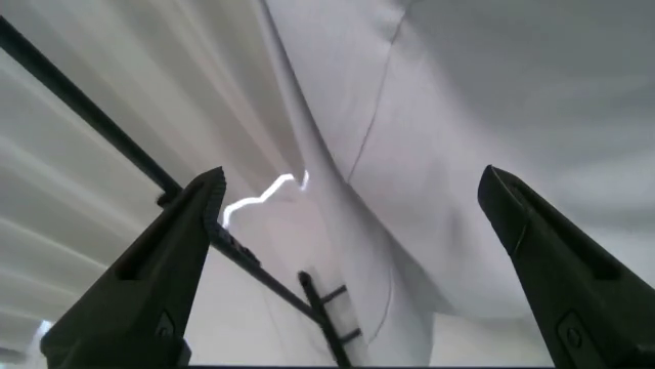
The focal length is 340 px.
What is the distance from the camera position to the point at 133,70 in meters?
0.90

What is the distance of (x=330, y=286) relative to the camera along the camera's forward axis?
1.10m

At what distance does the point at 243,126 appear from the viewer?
117.2cm

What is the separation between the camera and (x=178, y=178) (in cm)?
116.7

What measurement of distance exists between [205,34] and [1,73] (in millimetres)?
478

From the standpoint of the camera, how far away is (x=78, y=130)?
919 millimetres

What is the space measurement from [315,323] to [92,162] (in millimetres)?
857

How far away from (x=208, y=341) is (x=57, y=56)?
94.0 centimetres

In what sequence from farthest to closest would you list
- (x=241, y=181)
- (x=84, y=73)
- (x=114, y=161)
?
(x=241, y=181), (x=114, y=161), (x=84, y=73)

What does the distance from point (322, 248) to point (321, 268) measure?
0.242 feet

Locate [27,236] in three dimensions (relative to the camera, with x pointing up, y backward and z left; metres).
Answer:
(-0.162, -1.035, 0.951)

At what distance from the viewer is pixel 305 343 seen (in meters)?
1.02

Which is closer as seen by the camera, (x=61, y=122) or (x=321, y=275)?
(x=61, y=122)

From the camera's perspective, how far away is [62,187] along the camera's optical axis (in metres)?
1.02

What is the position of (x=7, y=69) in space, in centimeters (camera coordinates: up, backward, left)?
(27.2, -76.7, 74.8)

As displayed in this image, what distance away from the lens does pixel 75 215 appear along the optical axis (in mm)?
1093

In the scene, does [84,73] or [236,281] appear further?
[236,281]

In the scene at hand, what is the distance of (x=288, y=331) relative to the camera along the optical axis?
105.8 centimetres

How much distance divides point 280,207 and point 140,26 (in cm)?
77.8

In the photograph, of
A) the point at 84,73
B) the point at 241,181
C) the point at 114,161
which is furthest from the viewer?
the point at 241,181

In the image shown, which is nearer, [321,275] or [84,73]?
[84,73]

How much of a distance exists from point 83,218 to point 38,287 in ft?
1.05

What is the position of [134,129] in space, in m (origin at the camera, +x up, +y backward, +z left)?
(0.169, -0.999, 0.585)
